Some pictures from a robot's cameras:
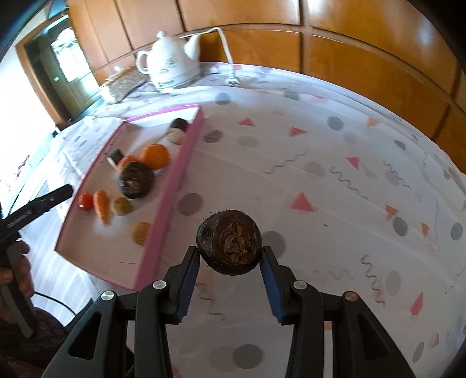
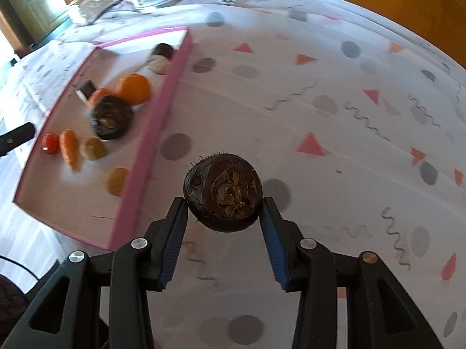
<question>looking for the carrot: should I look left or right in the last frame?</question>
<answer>Left.</answer>
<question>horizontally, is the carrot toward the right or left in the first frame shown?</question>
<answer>Left.</answer>
